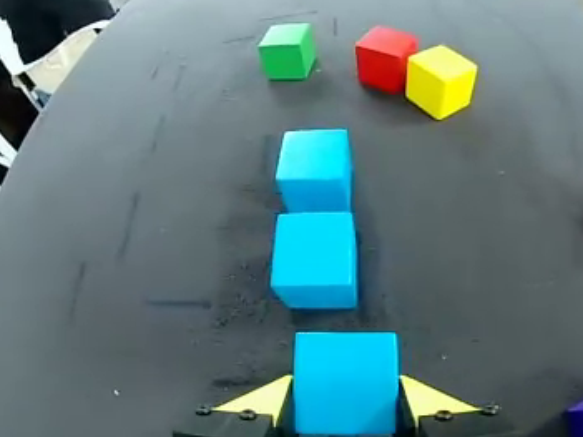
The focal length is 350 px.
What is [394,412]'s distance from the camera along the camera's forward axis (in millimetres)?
84

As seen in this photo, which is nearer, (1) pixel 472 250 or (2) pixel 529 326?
(2) pixel 529 326

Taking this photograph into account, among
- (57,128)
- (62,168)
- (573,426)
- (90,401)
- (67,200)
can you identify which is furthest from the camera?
(57,128)

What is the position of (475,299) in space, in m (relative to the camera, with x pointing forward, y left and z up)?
(0.133, -0.079, -0.035)

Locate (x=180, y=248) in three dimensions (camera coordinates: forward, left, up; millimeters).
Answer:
(179, 59, -15)

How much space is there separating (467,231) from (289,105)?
13.5 centimetres

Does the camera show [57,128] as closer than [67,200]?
No

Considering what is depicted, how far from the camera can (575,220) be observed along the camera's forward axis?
0.457 feet

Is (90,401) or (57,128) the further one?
(57,128)

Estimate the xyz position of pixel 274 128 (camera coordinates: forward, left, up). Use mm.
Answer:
(210, 11, 55)

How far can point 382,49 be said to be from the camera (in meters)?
0.19

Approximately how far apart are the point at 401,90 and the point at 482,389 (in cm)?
17.8

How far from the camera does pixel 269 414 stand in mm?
77

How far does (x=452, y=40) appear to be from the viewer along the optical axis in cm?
23.4

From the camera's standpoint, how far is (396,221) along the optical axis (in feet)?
0.53

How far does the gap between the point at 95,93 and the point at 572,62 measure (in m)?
0.45

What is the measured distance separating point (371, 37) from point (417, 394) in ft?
0.66

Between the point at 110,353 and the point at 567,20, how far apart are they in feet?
1.60

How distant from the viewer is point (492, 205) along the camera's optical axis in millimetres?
154

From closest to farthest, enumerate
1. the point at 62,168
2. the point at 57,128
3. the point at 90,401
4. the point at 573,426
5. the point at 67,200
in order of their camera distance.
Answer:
the point at 573,426 → the point at 90,401 → the point at 67,200 → the point at 62,168 → the point at 57,128

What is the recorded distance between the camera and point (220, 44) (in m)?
0.29

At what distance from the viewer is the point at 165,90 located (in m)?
0.27

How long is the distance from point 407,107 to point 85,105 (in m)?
0.30
